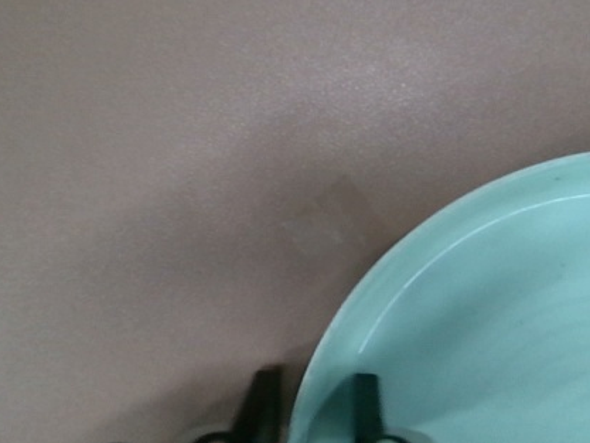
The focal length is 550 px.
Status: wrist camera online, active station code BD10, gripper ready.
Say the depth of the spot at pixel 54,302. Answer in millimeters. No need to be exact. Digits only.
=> 156
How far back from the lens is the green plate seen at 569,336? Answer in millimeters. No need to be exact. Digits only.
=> 147
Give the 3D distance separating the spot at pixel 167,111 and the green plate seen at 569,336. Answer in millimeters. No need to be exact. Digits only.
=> 125
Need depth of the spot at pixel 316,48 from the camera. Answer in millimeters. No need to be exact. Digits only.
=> 139
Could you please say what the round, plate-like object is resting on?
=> A plain brownish surface
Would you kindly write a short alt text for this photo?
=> A close-up of part of a round, pale green plate-like object, with dark gripper tips at the bottom edge.
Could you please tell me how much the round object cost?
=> I'm sorry, but its price can't be told from this photo.
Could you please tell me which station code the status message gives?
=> The active station code is BD10.
